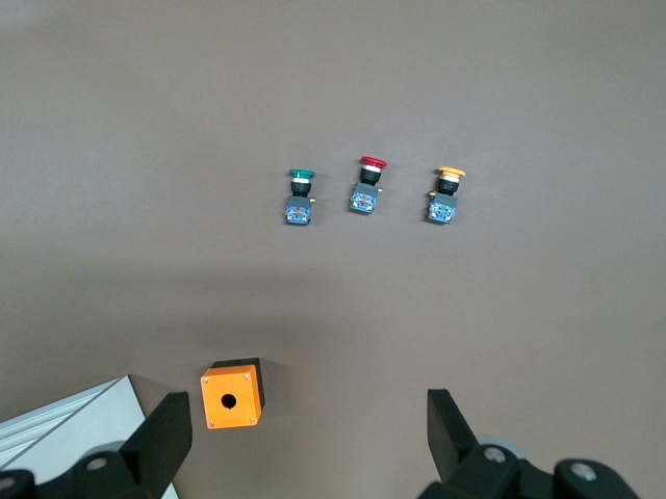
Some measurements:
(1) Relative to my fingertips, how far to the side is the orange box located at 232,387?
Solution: 13.1 centimetres left
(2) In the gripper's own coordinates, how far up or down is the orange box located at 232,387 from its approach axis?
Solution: 17.9 centimetres down
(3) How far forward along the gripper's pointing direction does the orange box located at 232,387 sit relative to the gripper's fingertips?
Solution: 38.7 centimetres
